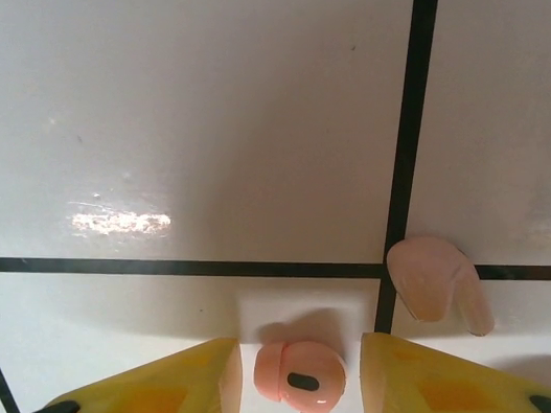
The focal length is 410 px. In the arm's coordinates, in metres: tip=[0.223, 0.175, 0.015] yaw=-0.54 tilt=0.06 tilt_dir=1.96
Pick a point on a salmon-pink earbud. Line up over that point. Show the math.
Salmon-pink earbud: at (301, 373)
Where the gripper would land: (299, 357)
Gap right in the image ≈ 0.000 m
Gap up in the image ≈ -0.004 m
Image right, in the arm's axes = (cos(yaw), sin(yaw)) = (cos(-0.54), sin(-0.54)) = (0.858, -0.514)
Image up, in the arm's axes = (-sin(yaw), cos(yaw)) = (0.514, 0.858)
Move = gap right × image right + gap up × image up = 0.000 × (0.858, -0.514) + (-0.004) × (0.514, 0.858) = (-0.002, -0.003) m
New position = tip + move = (0.223, 0.175) + (-0.002, -0.003) = (0.221, 0.172) m
Length of the move = √((-0.002)² + (-0.003)²) = 0.004 m
Lined up before the move (within 0.02 m)? 0.004 < 0.02, so yes
